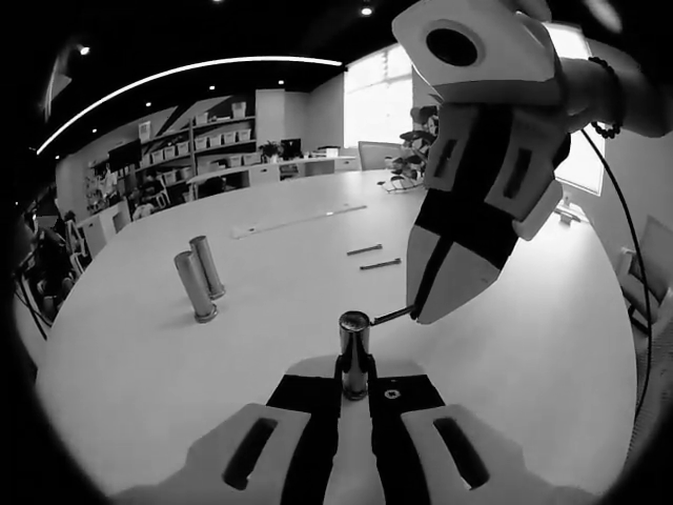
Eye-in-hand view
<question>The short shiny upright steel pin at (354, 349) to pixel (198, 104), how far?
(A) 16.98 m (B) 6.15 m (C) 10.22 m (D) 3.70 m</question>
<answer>(B) 6.15 m</answer>
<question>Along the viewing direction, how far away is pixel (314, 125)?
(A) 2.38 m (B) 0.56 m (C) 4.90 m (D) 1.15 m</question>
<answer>(C) 4.90 m</answer>
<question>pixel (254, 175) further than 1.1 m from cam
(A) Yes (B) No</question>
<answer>(A) Yes</answer>
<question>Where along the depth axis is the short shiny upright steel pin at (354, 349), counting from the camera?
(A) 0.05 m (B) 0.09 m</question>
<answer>(B) 0.09 m</answer>
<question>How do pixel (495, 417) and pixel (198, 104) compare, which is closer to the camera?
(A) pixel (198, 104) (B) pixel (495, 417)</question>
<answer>(B) pixel (495, 417)</answer>
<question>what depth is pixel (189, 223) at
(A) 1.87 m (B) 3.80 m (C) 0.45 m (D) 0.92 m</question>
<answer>(C) 0.45 m</answer>
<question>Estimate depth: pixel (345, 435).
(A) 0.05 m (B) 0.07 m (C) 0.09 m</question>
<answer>(C) 0.09 m</answer>
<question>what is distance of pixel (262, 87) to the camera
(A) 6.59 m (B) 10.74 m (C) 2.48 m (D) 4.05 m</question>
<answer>(D) 4.05 m</answer>
